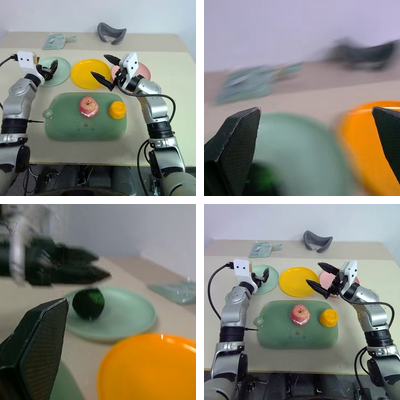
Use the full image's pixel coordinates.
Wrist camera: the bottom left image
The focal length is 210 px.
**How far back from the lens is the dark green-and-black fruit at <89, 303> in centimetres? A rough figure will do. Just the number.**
39

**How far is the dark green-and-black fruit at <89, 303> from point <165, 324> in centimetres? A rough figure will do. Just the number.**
16

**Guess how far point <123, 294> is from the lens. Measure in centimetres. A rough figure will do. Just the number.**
49

